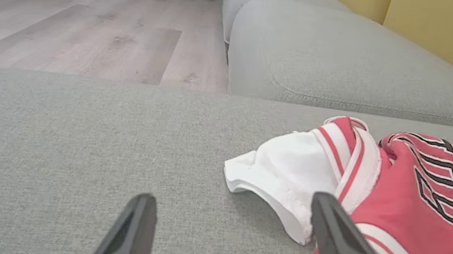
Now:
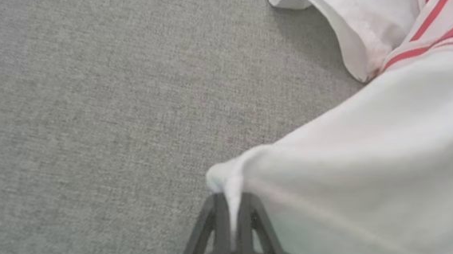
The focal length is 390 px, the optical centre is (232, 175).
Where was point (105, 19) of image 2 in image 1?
[106, 224]
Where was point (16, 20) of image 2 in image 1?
[41, 236]
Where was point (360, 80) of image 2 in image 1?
[301, 244]
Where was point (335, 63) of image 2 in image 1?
[281, 231]
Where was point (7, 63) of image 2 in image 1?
out of view
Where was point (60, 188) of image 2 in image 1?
out of view
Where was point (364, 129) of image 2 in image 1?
out of view
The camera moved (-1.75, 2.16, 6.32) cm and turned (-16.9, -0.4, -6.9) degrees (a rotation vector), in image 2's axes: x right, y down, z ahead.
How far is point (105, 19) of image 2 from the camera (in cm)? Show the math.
Match in image 1: (106, 224)
Lens distortion: small
With the camera's turn undone = (106, 224) rotated by (16.9, 0.4, 6.9) degrees = (109, 93)
Parallax in y = 93 - 19 = 74 px
Pixels from centre = 93 - 175 = -82 px
Depth = (focal length * move down - pixels from centre * move ahead) / parallax = (390 * 2.16 - (-82) * 6.32) / 74 = (842.4 - (-518.24)) / 74 = 1360.64 / 74 = 18.4 cm
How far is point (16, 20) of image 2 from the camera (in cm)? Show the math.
Match in image 1: (41, 236)
Lens distortion: small
With the camera's turn undone = (41, 236) rotated by (16.9, 0.4, 6.9) degrees = (44, 97)
Parallax in y = 97 - 20 = 77 px
Pixels from centre = 97 - 175 = -78 px
Depth = (focal length * move down - pixels from centre * move ahead) / parallax = (390 * 2.16 - (-78) * 6.32) / 77 = (842.4 - (-492.96)) / 77 = 1335.36 / 77 = 17.3 cm
